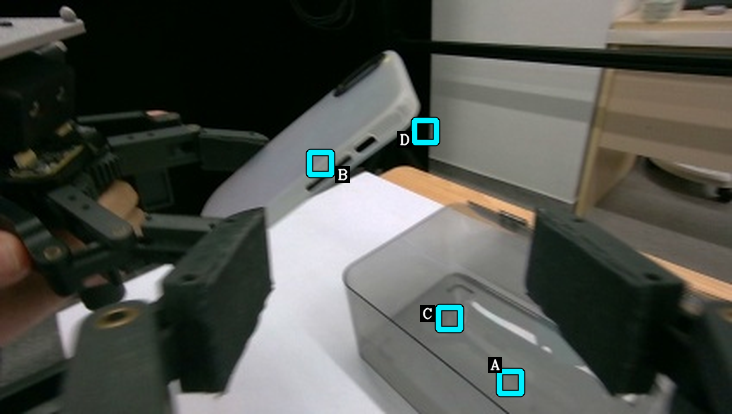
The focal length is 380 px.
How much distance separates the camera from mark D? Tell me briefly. The range from the camera to mark D is 169.4cm.
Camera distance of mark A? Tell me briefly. From where the picture was taken, mark A is about 32.8cm away.
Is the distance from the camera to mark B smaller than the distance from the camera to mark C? yes
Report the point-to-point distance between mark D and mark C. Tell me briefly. Mark C lies at a distance from mark D of about 138.9cm.
